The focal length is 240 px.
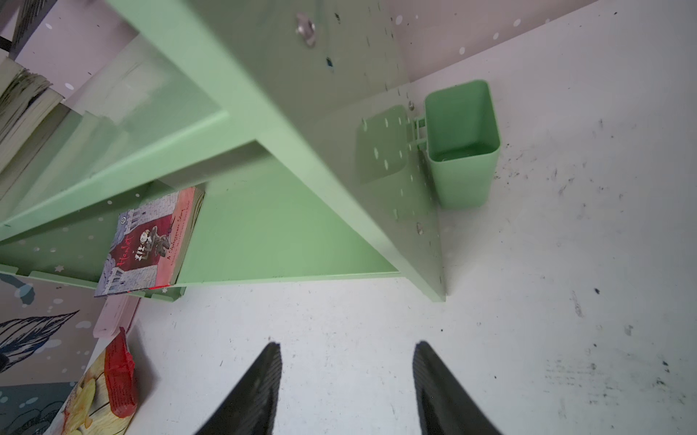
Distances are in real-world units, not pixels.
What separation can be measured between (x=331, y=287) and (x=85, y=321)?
0.698 metres

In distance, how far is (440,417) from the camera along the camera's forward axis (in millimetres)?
70

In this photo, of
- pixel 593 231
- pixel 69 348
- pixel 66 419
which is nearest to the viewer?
pixel 593 231

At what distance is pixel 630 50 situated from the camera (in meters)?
0.290

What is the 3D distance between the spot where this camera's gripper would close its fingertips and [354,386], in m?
0.224

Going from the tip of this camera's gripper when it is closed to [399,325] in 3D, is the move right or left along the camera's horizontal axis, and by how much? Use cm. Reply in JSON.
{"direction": "right", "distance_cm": 6.0}

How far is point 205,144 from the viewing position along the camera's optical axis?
6.9 centimetres

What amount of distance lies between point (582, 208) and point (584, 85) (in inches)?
6.22

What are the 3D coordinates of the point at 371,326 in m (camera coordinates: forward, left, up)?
(0.296, -0.030, -0.126)

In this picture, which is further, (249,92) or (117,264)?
(117,264)

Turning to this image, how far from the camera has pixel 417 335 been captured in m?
0.269

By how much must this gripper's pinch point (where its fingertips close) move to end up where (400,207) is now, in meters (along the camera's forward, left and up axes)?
(0.055, -0.032, 0.055)

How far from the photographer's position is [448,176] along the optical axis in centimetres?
24.1

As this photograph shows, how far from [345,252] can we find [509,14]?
431 millimetres

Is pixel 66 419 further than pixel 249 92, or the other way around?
pixel 66 419

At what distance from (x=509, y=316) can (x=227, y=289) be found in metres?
0.423

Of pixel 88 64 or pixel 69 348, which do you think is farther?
pixel 69 348

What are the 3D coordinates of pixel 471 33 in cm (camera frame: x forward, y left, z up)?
(39.2, -20.0, 27.1)

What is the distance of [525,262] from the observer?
25.2 cm

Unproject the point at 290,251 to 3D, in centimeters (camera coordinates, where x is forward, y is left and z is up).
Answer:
(23.8, 5.5, -3.3)

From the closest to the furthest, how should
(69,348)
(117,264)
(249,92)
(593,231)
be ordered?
(249,92) → (593,231) → (117,264) → (69,348)

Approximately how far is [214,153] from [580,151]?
0.362m

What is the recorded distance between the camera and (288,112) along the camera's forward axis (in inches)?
2.42

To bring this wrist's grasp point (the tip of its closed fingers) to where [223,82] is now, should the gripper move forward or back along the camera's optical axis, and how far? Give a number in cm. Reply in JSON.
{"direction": "back", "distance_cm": 4.3}

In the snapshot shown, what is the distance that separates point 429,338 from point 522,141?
0.250 meters

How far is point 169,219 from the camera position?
1.151ft

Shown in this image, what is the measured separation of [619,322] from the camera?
205 millimetres
